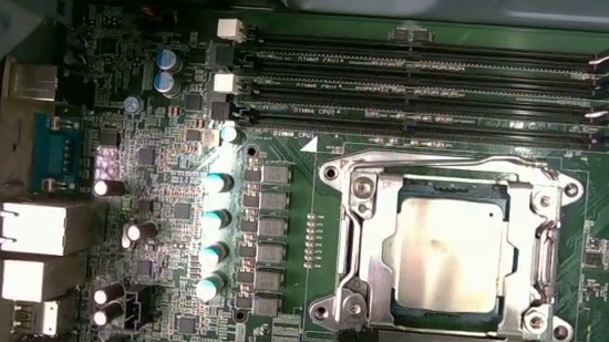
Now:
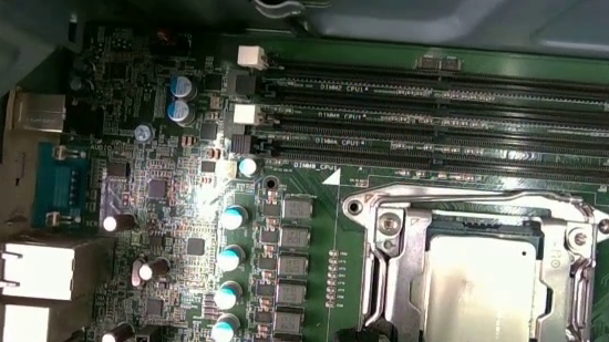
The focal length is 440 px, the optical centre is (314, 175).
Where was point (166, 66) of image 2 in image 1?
[154, 42]
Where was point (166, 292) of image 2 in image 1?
[155, 254]
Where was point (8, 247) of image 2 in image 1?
[5, 206]
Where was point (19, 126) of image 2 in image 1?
[15, 95]
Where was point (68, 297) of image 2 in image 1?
[60, 252]
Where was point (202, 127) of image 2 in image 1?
[187, 99]
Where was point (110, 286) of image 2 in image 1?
[102, 248]
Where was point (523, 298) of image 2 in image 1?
[490, 257]
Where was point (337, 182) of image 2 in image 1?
[314, 149]
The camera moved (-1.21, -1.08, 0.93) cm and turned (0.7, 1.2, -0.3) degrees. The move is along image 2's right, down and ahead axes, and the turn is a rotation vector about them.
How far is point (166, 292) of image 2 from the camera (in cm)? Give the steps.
Match in image 1: (155, 254)
Lens distortion: small
Without the rotation = (155, 254) rotated by (-0.7, -1.2, 0.3) degrees = (144, 259)
Shift in y = 259 - 292 = -33 px
Pixels from centre = 259 - 175 = 84 px
Depth = (focal length * move down - pixels from centre * move ahead) / shift = (440 * (-1.08) - 84 * 0.93) / (-33) = (-475.2 - 78.12) / (-33) = -553.32 / (-33) = 16.8 cm
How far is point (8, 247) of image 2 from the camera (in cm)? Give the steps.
Match in image 1: (5, 206)
Lens distortion: small
Without the rotation = (5, 206) rotated by (-0.7, -1.2, 0.3) degrees = (-9, 210)
Shift in y = 210 - 247 = -37 px
Pixels from centre = 210 - 175 = 35 px
Depth = (focal length * move down - pixels from centre * move ahead) / shift = (440 * (-1.08) - 35 * 0.93) / (-37) = (-475.2 - 32.55) / (-37) = -507.75 / (-37) = 13.7 cm
